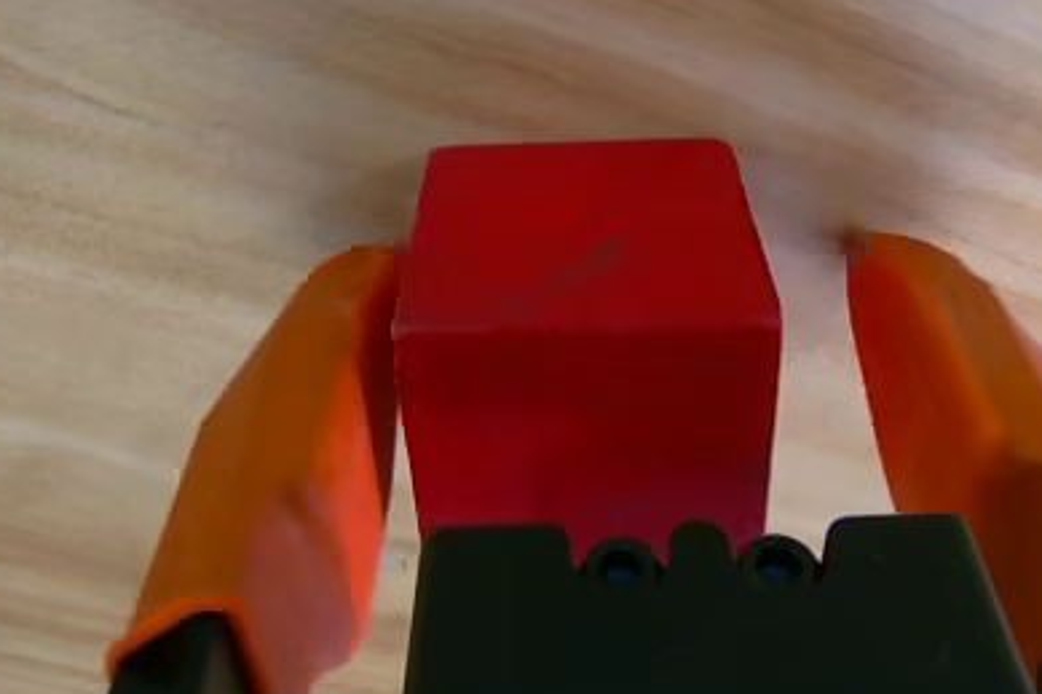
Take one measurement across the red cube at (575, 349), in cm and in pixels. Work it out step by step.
Actual size: about 3.8 cm
Edge pixels: (395, 355), (777, 343)
Size in the image = sqrt((777 - 395)^2 + (355 - 343)^2) = 382 px
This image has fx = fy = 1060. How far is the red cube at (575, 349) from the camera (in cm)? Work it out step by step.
Depth = focal length * actual size / size in the image = 1060 * 3.8 / 382 = 10.5 cm
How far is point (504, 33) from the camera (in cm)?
13.2
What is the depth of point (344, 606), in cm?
10.5
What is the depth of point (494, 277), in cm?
11.2
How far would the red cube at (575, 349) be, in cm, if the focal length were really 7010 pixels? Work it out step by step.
Depth = focal length * actual size / size in the image = 7010 * 3.8 / 382 = 69.7 cm
